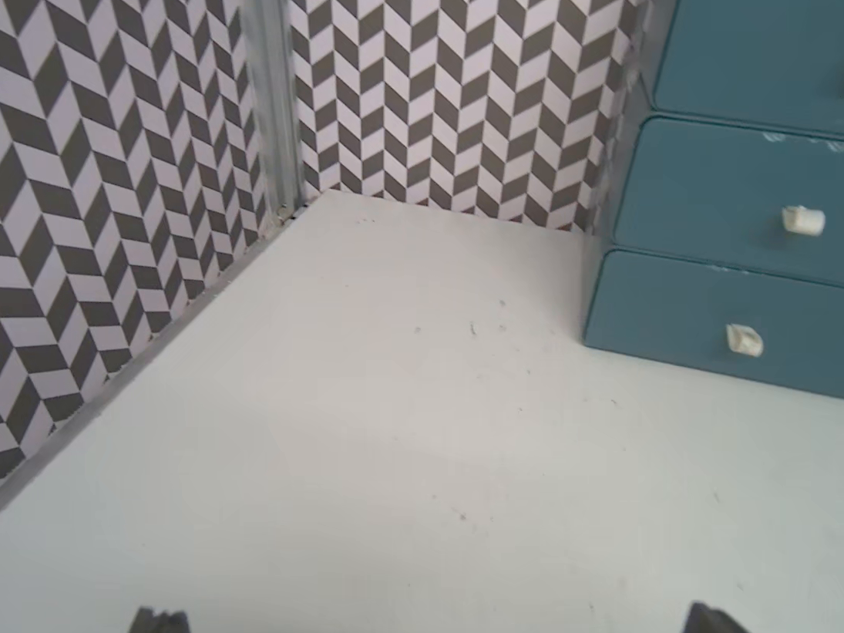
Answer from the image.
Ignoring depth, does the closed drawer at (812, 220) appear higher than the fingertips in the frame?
Yes.
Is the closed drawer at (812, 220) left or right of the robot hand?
Should be right.
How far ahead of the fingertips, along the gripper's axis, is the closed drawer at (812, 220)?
Something like 8.2 in.
